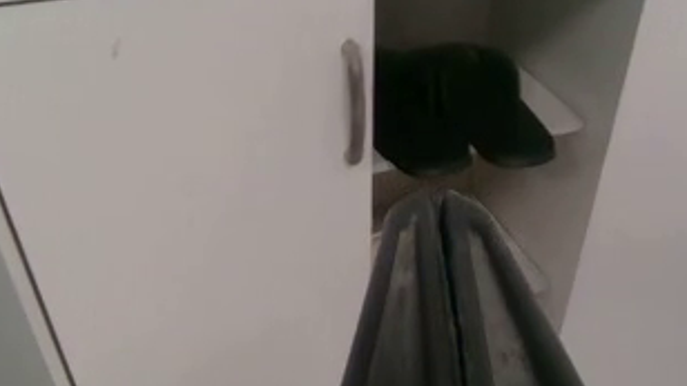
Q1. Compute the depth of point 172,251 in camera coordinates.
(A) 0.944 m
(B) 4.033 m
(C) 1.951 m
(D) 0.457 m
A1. (D)

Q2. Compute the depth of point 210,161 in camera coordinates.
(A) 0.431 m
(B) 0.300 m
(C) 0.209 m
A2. (A)

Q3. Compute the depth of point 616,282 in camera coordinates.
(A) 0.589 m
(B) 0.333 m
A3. (A)

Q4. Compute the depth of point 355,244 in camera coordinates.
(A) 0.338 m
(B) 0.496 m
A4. (B)

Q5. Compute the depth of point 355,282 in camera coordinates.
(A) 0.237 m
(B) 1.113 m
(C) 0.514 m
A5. (C)

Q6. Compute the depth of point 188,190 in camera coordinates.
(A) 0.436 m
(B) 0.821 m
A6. (A)

